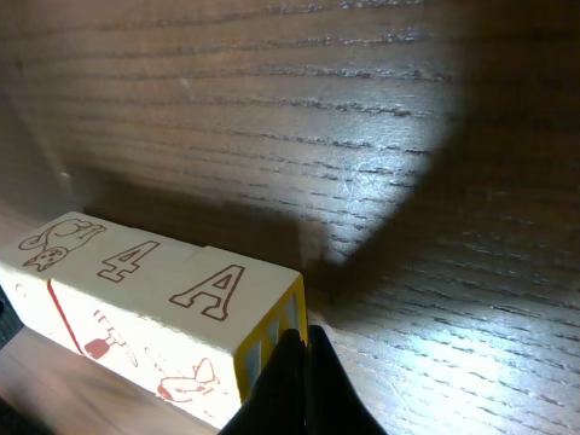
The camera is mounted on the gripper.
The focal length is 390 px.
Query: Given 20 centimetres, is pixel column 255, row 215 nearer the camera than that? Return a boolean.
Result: true
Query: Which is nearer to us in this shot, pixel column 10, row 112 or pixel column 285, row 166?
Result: pixel column 285, row 166
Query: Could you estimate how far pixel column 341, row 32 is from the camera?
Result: 6.4 centimetres
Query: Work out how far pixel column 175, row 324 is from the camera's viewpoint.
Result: 8.4 centimetres
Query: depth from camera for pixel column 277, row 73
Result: 7.3 centimetres
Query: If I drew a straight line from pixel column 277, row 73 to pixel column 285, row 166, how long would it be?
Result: 1.9 centimetres
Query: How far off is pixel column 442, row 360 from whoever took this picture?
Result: 8.7 centimetres
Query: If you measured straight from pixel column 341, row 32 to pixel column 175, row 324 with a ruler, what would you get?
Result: 6.6 centimetres
